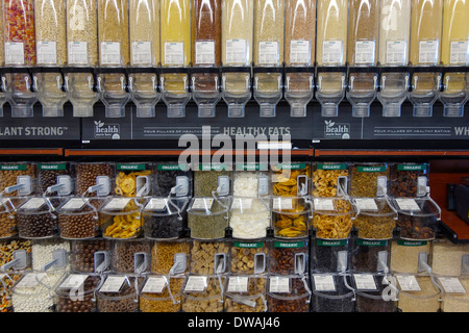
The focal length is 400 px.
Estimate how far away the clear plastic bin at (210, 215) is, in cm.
202.7
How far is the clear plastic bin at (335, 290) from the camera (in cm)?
203.3
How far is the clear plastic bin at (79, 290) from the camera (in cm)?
206.4
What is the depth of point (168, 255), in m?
2.096
